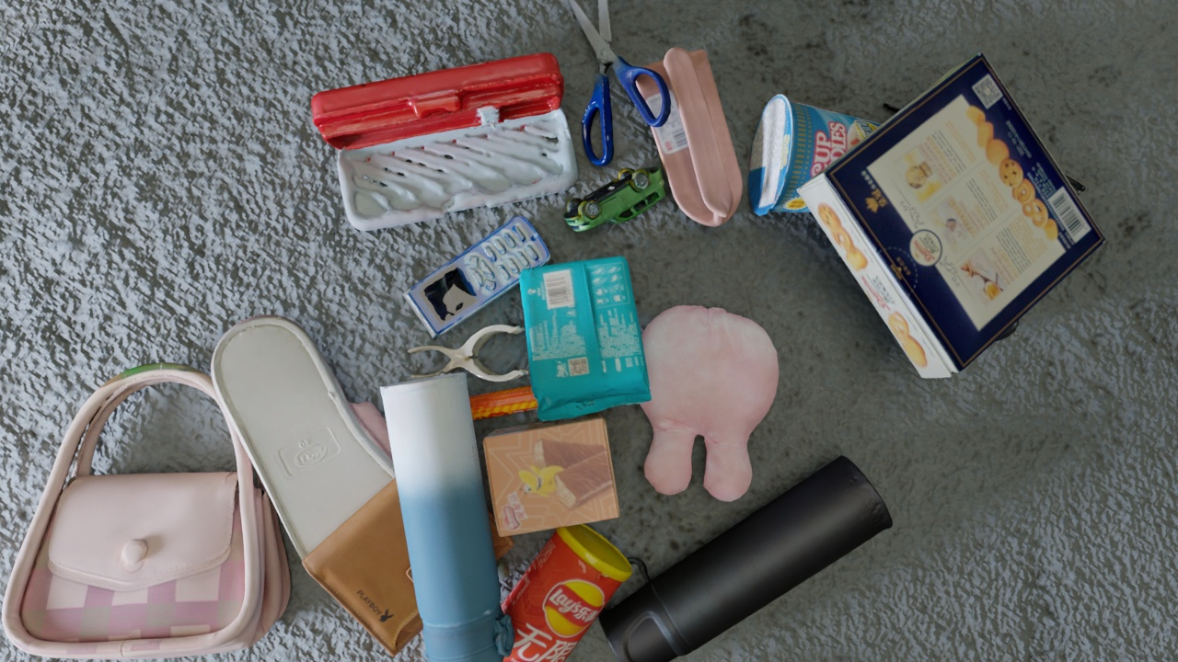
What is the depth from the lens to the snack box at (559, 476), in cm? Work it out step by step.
Opposite edges: (488, 485), (613, 466)
Physical size across the line of sight ~ 10.1 cm
Size in pixels = sqrt((613 - 488)**2 + (485 - 466)**2) = 126 px
Focal length ~ 840 px
Distance = focal length * physical size / size in pixels = 840 * 10.1 / 126 = 67.3 cm
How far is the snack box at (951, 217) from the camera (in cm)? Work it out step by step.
Opposite edges: (883, 122), (1019, 322)
Physical size across the line of sight ~ 18.5 cm
Size in pixels = sqrt((1019 - 883)**2 + (322 - 122)**2) = 242 px
Distance = focal length * physical size / size in pixels = 840 * 18.5 / 242 = 64.2 cm
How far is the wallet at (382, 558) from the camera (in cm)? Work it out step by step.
Opposite edges: (366, 631), (490, 517)
Physical size across the line of sight ~ 13.3 cm
Size in pixels = sqrt((490 - 366)**2 + (631 - 517)**2) = 168 px
Distance = focal length * physical size / size in pixels = 840 * 13.3 / 168 = 66.5 cm
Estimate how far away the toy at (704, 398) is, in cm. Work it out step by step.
Opposite edges: (719, 307), (719, 500)
Physical size across the line of sight ~ 16.0 cm
Size in pixels = 500 - 307 = 193 px
Distance = focal length * physical size / size in pixels = 840 * 16.0 / 193 = 69.6 cm
